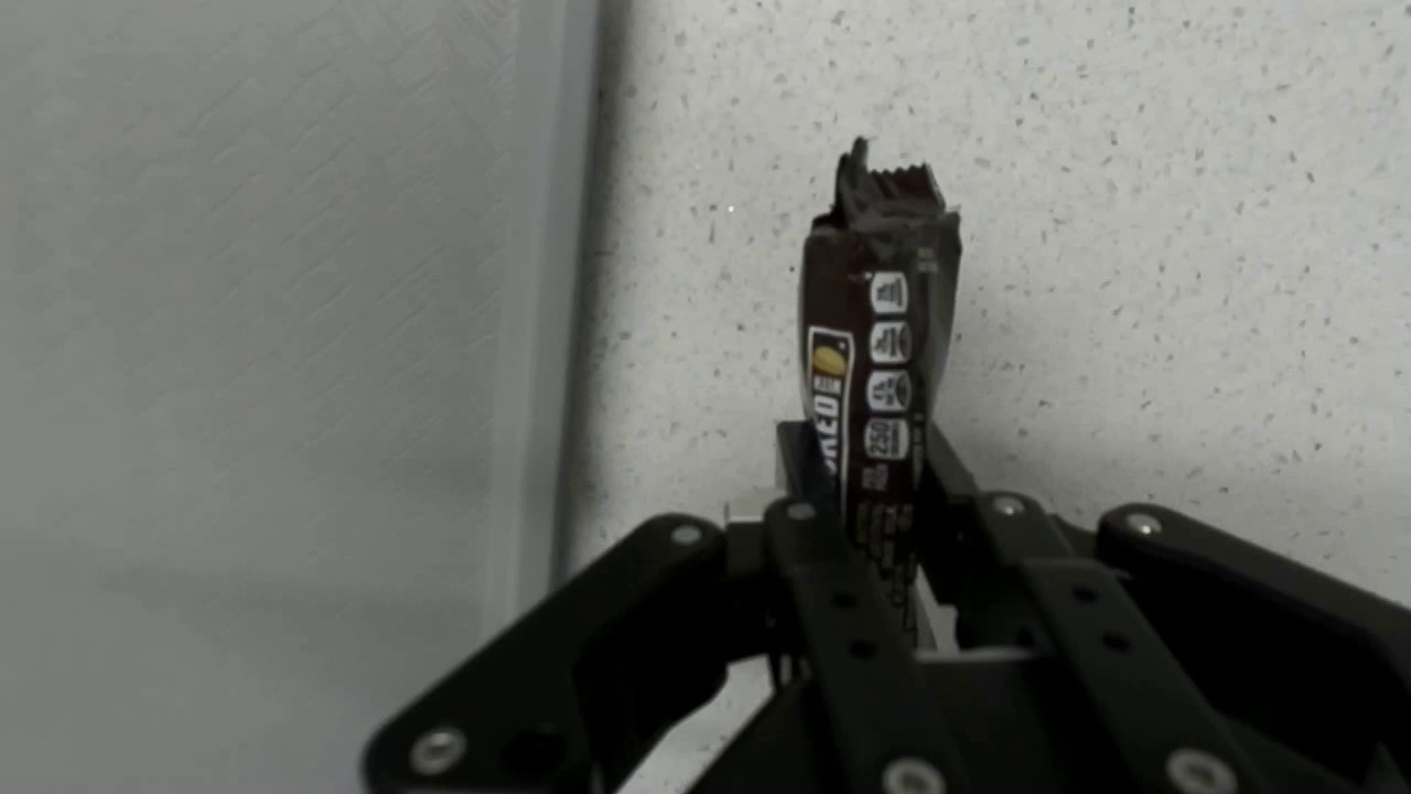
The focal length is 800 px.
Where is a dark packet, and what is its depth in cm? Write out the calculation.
Location: (879, 274)
Edges: (803, 382), (934, 396)
Size in the image = sqrt((934 - 803)^2 + (396 - 382)^2) = 132 px
Actual size: about 2.3 cm
Distance from the camera = focal length * actual size / size in the image = 800 * 2.3 / 132 = 13.9 cm
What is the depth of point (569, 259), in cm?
19.4
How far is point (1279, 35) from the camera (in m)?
0.210
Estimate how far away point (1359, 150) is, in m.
0.221
